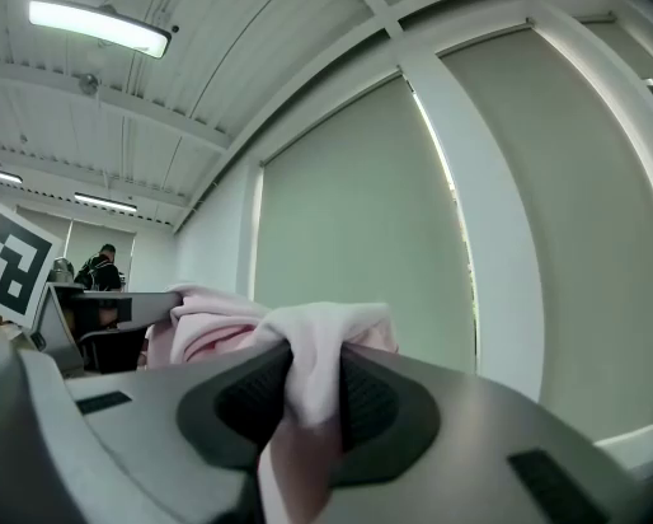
How far does the camera sit from the spot at x=236, y=146, in metres? A rough figure will do. Answer in JSON.
Answer: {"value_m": 1.7}
how far the spot at x=236, y=146 from the spot at x=196, y=120
I need it in metres. A rough figure will do. Answer in JSON.
Answer: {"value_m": 0.5}
I'd like to know which is nearer the camera: the spot at x=249, y=191 or the spot at x=431, y=300. Answer in JSON.
Answer: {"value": "spot at x=431, y=300"}
What is the depth value of the spot at x=178, y=257, in metres? A rough figure will do. Answer in JSON.
Answer: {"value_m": 3.7}
Which is nearest the camera out of the spot at x=196, y=120 and the spot at x=319, y=209? Answer in JSON.
Answer: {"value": "spot at x=319, y=209"}
Find the depth of the spot at x=278, y=122. I need it in metres. A rough figure will do. Answer in JSON.
Answer: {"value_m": 1.5}
